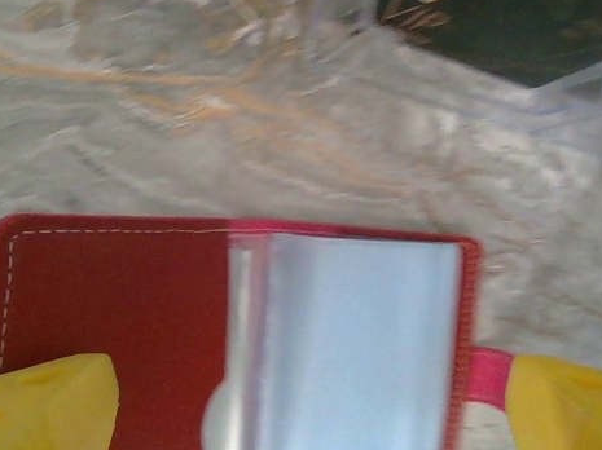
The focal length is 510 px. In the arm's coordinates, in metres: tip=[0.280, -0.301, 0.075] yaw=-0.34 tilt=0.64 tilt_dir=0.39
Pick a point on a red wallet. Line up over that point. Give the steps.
Red wallet: at (132, 289)
Spot straight below the gripper: (227, 319)
Error right in the picture ≈ -0.024 m
Error up in the picture ≈ 0.012 m
Picture right, in the arm's axes = (cos(yaw), sin(yaw)) = (cos(-0.34), sin(-0.34)) = (0.943, -0.333)
Picture up, in the arm's axes = (-sin(yaw), cos(yaw)) = (0.333, 0.943)
Move = error right × picture right + error up × picture up = -0.024 × (0.943, -0.333) + 0.012 × (0.333, 0.943) = (-0.019, 0.019) m
Target = tip + move = (0.280, -0.301) + (-0.019, 0.019) = (0.261, -0.282) m
Distance to move = √((-0.019)² + 0.019²) = 0.027 m
Lined up before moving (within 0.02 m)? 0.027 ≥ 0.02, so no
